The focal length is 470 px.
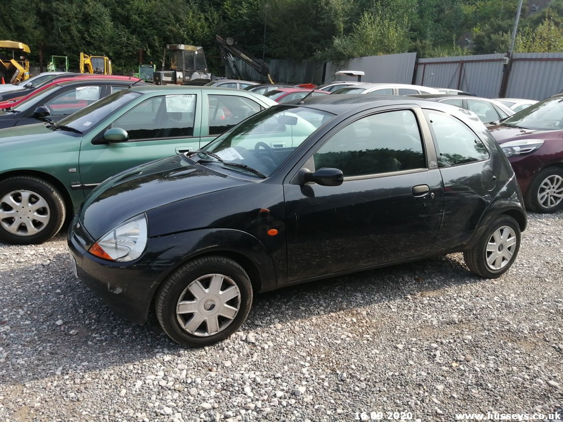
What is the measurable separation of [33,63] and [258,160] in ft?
130

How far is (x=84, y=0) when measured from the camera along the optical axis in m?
36.5

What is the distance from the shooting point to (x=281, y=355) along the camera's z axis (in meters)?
3.29

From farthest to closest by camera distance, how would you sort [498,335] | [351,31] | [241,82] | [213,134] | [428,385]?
[351,31] → [241,82] → [213,134] → [498,335] → [428,385]

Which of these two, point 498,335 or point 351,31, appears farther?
point 351,31

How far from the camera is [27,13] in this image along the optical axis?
1399 inches

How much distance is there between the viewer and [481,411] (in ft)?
9.14

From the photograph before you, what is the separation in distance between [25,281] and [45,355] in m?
1.27

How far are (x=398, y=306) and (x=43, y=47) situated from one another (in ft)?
132

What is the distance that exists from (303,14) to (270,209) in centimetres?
3601

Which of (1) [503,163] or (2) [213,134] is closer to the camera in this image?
(1) [503,163]

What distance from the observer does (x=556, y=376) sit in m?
3.12

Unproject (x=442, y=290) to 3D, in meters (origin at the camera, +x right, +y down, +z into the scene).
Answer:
(1.49, 0.74, 4.34)

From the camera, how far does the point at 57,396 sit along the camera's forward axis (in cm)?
280

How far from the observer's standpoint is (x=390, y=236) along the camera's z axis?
383 cm

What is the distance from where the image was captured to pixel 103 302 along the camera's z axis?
3787mm

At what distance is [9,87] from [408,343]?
1571 centimetres

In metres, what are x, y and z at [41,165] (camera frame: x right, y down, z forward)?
(-2.53, -0.48, 4.95)

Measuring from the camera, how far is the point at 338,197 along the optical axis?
3.58 m

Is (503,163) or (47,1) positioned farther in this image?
(47,1)

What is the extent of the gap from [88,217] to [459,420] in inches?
112

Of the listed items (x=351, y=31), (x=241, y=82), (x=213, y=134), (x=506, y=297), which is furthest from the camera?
(x=351, y=31)

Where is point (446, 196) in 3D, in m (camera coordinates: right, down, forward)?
(1.39, -0.13, 3.97)
